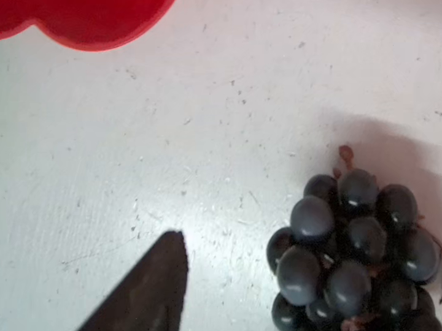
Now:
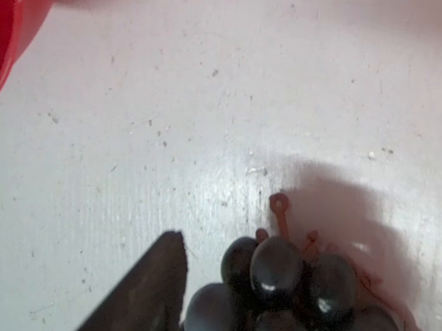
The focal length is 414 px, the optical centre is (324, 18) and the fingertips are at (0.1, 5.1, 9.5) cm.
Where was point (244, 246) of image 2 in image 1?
[323, 180]
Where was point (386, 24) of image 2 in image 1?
out of view
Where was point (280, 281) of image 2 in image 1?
[364, 197]
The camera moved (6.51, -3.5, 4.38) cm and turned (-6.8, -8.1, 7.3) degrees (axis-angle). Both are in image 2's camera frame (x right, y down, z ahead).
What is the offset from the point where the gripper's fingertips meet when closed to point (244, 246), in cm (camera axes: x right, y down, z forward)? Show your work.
Same point in image 1: (323, 180)
Lens distortion: small
Without the rotation = (323, 180) rotated by (6.8, 8.1, -7.3) degrees = (398, 123)
Parallax in x = 398 - 244 = 154 px
Pixels from centre = 398 - 324 = 74 px
Depth = (focal length * move right - pixels from centre * move ahead) / parallax = (414 * 6.51 - 74 * 4.38) / 154 = (2695.14 - 324.12) / 154 = 2371.02 / 154 = 15.4 cm
Right of the camera ~ -3.0 cm
Down from the camera ~ 7.9 cm
From the fingertips = (right, down, depth) - fingertips = (-3.0, 7.9, 15.4) - (0.1, 5.1, 9.5) = (-3.1, 2.8, 5.9) cm
Is that point where the fingertips would close? no
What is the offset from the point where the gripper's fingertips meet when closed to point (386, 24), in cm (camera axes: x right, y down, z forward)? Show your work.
Same point in image 1: out of view, so can't triangulate
Depth ~ 14.8 cm
Right of the camera = (x - centre x) * depth / focal length = (386 - 324) * 14.8 / 414 = 2.2 cm
Down from the camera = (y - centre y) * depth / focal length = (24 - 18) * 14.8 / 414 = 0.2 cm
From the fingertips = (right, down, depth) - fingertips = (2.2, 0.2, 14.8) - (0.1, 5.1, 9.5) = (2.1, -4.9, 5.3) cm
Is that point where the fingertips would close? no
